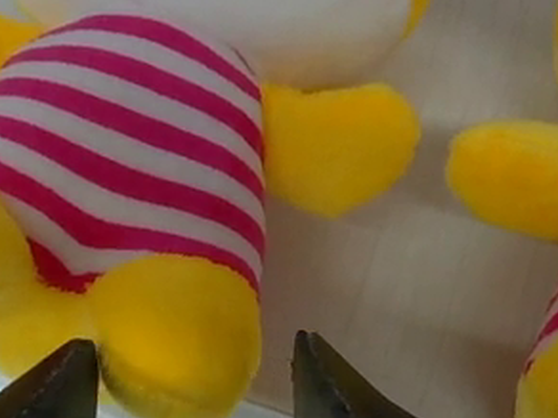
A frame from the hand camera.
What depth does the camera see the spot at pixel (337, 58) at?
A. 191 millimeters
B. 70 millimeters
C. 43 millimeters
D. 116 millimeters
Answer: A
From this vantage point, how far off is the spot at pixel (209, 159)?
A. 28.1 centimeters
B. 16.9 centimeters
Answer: B
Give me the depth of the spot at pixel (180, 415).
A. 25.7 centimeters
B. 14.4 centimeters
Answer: B
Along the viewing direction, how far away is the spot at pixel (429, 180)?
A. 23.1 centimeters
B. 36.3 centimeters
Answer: A
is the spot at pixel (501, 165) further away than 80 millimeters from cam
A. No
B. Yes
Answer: B
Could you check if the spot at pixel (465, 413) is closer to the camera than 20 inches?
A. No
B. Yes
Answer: B
